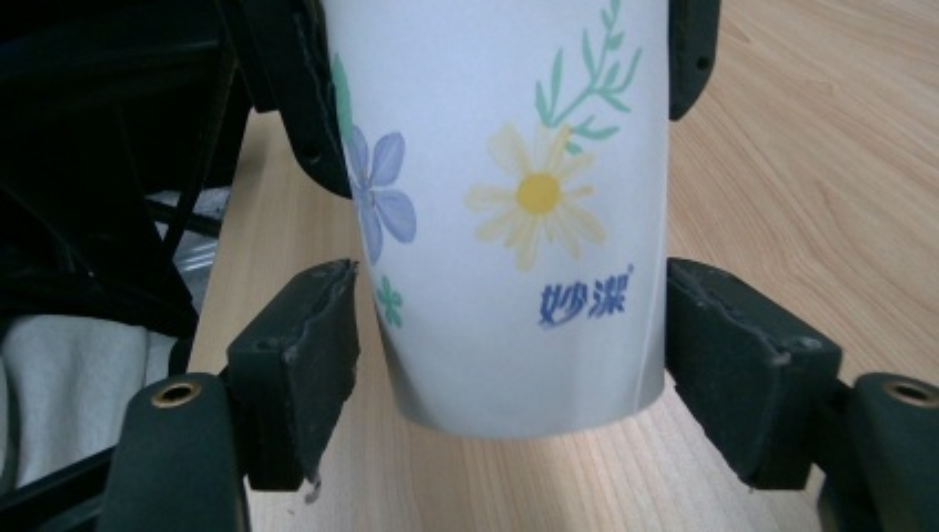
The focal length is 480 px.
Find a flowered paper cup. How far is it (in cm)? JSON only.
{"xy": [503, 94], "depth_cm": 6.8}
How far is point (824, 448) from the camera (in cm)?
6.5
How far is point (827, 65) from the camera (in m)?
0.323
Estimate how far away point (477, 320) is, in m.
0.076
